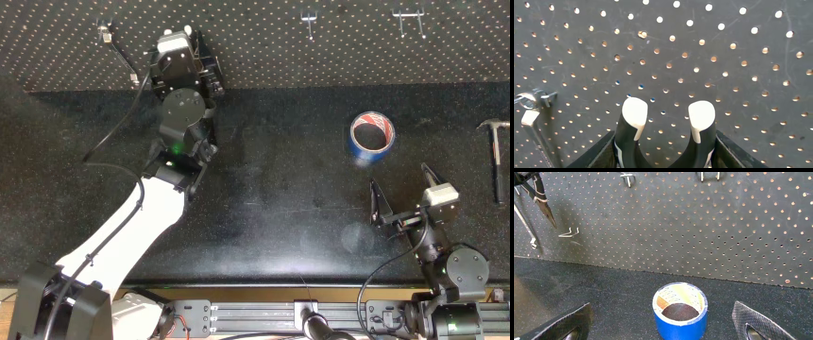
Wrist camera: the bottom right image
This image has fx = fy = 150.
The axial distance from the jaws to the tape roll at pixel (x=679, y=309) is 5.5 inches.
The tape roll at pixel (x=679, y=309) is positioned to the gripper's right.
